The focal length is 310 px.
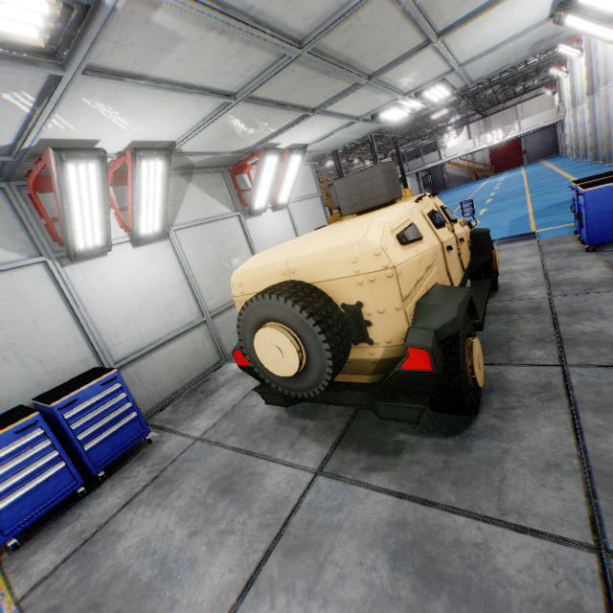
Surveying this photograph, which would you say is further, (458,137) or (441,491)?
(458,137)

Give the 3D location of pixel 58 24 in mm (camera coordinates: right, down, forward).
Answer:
(-1627, -1853, 2014)

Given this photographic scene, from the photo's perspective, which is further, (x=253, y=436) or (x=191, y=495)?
(x=253, y=436)

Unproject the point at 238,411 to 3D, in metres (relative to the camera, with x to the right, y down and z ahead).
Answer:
(-1.00, 1.55, 4.52)

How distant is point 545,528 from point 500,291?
444cm

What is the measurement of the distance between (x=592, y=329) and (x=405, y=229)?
113 inches

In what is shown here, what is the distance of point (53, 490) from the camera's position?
3.58m

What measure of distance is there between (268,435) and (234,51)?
4210mm

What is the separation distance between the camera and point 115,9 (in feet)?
6.86

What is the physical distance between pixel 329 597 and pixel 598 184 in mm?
7543

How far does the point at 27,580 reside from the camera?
2859 mm

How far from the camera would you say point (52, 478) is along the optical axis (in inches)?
141

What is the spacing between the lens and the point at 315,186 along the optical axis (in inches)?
406

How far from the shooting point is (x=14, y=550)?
3.29 metres

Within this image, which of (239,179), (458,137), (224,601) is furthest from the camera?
(458,137)

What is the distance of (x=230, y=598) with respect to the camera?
2.16m

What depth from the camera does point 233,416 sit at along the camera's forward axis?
445 centimetres

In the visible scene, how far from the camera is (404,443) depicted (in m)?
2.96

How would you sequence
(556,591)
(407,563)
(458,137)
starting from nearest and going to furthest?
(556,591), (407,563), (458,137)

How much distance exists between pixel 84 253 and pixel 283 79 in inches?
150

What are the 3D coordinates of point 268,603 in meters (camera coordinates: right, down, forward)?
(-0.25, 1.99, 2.05)

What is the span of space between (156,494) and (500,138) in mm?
44603

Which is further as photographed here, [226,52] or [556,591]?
[226,52]
